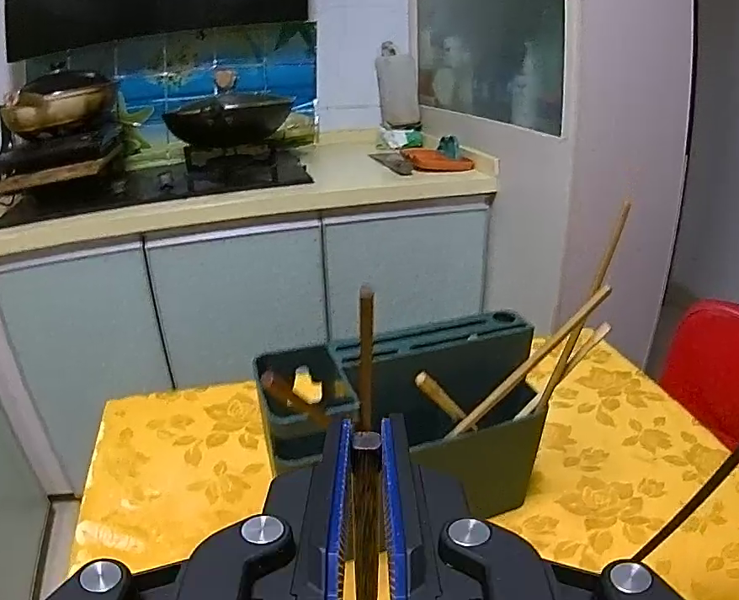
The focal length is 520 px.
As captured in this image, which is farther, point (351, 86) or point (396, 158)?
point (351, 86)

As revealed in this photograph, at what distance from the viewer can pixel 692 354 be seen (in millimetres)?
825

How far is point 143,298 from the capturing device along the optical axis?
989 mm

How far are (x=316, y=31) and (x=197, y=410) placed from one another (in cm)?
121.1

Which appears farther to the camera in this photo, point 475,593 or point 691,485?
point 691,485

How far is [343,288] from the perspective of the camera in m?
1.110

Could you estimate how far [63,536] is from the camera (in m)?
1.060

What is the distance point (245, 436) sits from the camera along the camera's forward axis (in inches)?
20.31

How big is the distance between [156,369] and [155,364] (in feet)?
0.035

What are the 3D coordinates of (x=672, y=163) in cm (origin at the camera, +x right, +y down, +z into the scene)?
(61.1, -27.6, 89.1)

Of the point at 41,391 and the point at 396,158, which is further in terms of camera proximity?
the point at 396,158

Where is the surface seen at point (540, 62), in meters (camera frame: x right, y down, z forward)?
(0.322, -0.446, 0.862)

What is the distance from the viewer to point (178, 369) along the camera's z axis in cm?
107.7

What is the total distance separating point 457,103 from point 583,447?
1007mm

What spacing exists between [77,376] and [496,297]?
972 mm

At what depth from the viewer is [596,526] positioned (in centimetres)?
39.1

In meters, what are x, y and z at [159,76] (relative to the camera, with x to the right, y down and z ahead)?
(-0.593, -0.633, 1.283)

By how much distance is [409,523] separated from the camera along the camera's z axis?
0.262 ft

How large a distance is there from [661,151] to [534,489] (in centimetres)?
76.5

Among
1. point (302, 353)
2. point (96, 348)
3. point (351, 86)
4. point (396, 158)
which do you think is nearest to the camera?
point (302, 353)

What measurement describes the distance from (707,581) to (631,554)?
0.077 m

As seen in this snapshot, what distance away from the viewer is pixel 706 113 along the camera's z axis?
5.824 ft

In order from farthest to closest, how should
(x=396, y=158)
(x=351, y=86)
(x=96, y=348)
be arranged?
(x=351, y=86)
(x=396, y=158)
(x=96, y=348)
